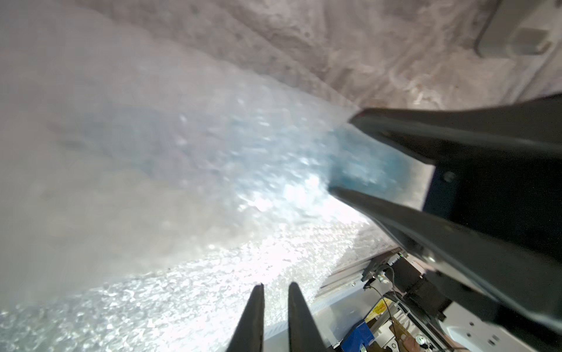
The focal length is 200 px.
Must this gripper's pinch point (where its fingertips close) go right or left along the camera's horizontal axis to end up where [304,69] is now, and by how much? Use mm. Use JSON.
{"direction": "right", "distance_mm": 18}

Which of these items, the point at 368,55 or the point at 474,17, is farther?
the point at 474,17

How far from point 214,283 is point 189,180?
111 mm

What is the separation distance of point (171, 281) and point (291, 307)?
12.5 cm

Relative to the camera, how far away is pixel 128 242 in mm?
124

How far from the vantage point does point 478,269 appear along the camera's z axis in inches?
3.43

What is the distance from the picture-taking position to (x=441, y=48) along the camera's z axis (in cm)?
18.1

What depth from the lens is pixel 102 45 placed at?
7.8cm

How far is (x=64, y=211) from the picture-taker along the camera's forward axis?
99mm

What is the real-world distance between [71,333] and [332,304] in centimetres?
44.1

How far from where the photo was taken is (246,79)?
11.1 cm

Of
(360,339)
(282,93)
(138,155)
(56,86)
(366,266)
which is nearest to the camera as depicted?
(56,86)

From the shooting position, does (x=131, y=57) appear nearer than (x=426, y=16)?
Yes

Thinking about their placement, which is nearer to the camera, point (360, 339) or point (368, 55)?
point (368, 55)

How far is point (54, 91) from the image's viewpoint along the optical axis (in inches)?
3.04

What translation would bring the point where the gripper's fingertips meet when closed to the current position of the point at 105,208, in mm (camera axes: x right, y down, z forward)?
(-94, -36, 13)

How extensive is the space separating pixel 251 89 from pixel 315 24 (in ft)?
0.168

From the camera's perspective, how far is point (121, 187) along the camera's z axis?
10.7 centimetres

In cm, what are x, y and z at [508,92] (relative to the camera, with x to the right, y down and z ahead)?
(38.3, -13.5, 32.4)

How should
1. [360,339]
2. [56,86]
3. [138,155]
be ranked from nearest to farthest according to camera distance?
[56,86] < [138,155] < [360,339]

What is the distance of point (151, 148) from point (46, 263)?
83mm

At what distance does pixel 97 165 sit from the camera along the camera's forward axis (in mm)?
96

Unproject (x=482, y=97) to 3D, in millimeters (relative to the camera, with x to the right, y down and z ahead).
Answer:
(298, -111, 283)

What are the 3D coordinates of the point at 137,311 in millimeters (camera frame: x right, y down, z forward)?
(-110, 98, 156)

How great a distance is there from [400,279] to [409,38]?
479 mm

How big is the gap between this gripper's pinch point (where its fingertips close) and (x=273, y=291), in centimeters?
18.1

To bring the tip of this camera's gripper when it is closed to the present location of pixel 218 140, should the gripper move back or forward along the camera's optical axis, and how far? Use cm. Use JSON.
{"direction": "forward", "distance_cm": 2.5}
